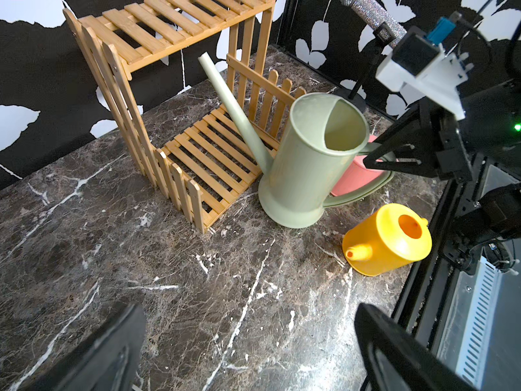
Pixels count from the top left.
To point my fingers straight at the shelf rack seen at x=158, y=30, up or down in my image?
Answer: up
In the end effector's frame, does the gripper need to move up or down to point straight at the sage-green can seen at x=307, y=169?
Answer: down
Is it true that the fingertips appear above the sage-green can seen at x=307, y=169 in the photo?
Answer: no
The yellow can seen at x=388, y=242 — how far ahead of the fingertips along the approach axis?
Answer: 215 mm
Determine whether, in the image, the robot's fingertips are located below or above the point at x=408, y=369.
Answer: above
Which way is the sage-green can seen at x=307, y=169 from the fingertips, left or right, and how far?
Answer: right: 86 mm
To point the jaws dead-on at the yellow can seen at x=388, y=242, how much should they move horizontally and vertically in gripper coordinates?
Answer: right: 224 mm and down: 141 mm
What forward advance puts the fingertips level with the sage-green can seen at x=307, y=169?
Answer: 234 mm
